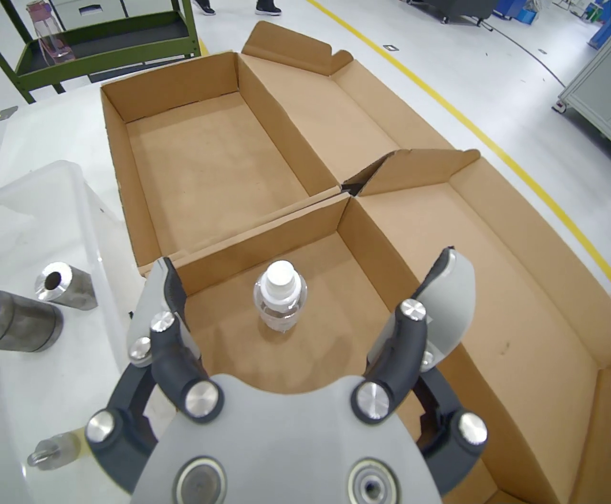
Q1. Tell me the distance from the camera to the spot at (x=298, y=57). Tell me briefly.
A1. Roughly 395 mm.

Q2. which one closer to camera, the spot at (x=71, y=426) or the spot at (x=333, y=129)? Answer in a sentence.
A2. Pretty sure it's the spot at (x=71, y=426).

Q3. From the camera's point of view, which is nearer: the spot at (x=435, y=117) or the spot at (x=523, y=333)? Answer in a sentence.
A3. That's the spot at (x=523, y=333).

